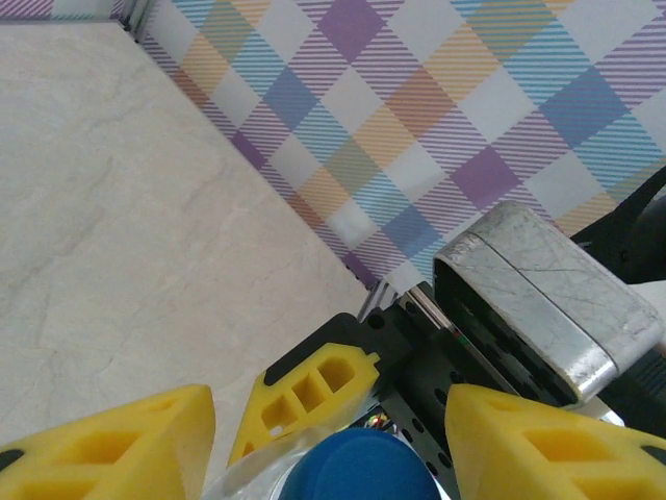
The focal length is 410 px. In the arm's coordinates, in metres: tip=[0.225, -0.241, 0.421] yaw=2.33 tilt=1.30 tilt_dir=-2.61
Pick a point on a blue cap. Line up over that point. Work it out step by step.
Blue cap: pixel (363, 469)
Where the gripper would land: (228, 459)
Offset right in the image ≈ 0.006 m
Offset up in the image ≈ -0.013 m
Image right, in the arm's axes = (cos(yaw), sin(yaw)) = (cos(2.33), sin(2.33)) = (-0.688, 0.725)
Image up, in the arm's axes = (-sin(yaw), cos(yaw)) = (-0.725, -0.688)
Move = offset right · image right + offset up · image up = 0.006 · (-0.688, 0.725) + (-0.013) · (-0.725, -0.688) = (0.005, 0.013) m
Goal = tip + move = (0.225, -0.241) + (0.005, 0.013) = (0.230, -0.228) m
Length of the move = √(0.005² + 0.013²) = 0.014 m
Lined up already (within 0.02 m)? 0.014 < 0.02, so yes
